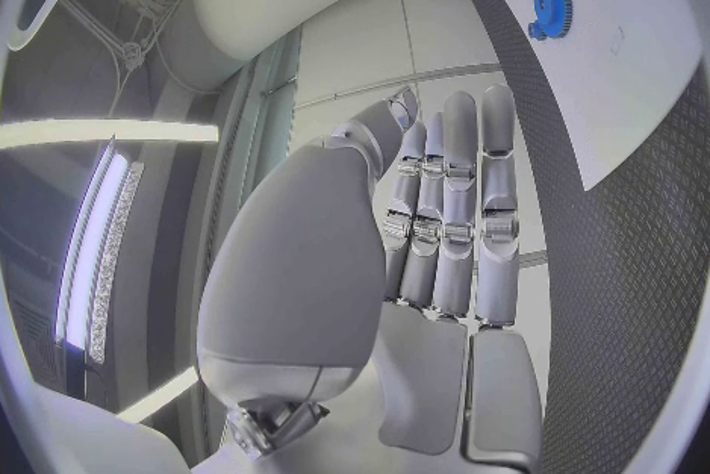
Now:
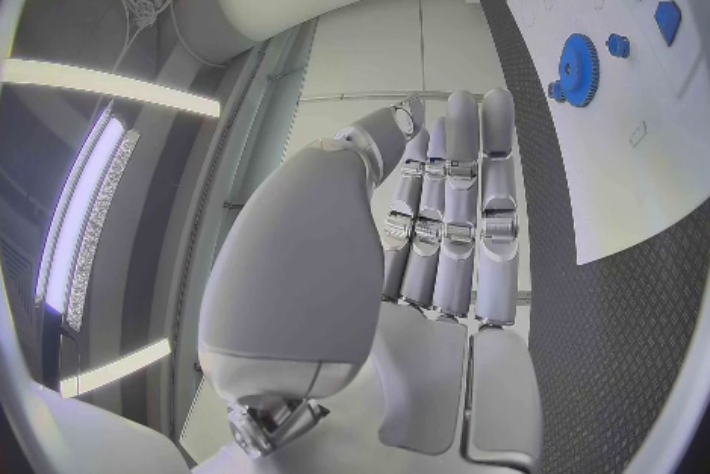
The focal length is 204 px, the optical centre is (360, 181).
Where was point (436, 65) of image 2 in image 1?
[424, 46]
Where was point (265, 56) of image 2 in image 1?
[256, 74]
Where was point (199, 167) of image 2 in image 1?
[205, 194]
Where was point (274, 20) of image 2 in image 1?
[260, 36]
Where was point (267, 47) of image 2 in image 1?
[256, 64]
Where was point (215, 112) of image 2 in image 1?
[214, 138]
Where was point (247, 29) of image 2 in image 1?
[234, 50]
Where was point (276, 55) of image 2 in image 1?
[266, 70]
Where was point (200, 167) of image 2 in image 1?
[206, 194]
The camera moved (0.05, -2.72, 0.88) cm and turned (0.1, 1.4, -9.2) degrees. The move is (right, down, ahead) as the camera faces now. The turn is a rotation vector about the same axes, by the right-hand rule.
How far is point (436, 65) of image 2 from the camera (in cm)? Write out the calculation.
In image 1: (424, 46)
Lens distortion: too large to triangulate
Depth ≈ 113.0 cm
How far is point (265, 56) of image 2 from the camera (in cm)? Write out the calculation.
In image 1: (256, 74)
Lens distortion: too large to triangulate
Depth ≈ 169.4 cm
